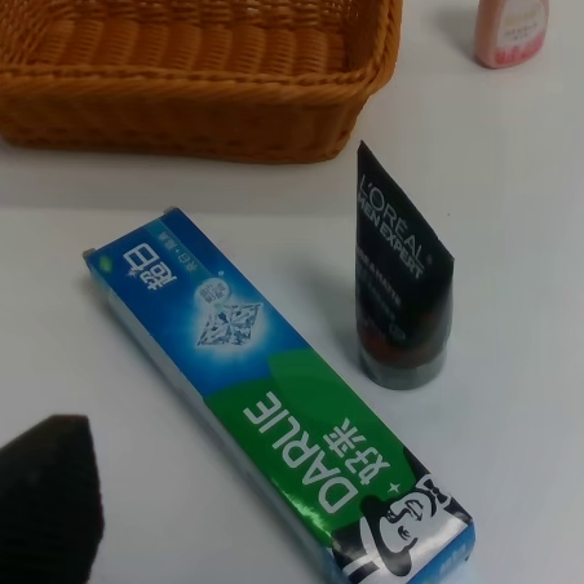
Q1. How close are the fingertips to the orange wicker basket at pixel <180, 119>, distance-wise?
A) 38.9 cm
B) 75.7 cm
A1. A

